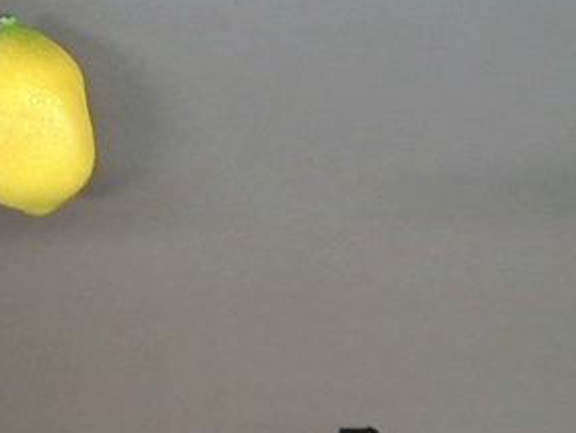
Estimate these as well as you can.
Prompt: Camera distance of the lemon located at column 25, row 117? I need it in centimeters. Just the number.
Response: 31.5

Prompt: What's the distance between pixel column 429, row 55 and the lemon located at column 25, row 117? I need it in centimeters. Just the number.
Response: 21.1

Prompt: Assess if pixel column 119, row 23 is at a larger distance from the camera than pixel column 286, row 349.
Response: Nope

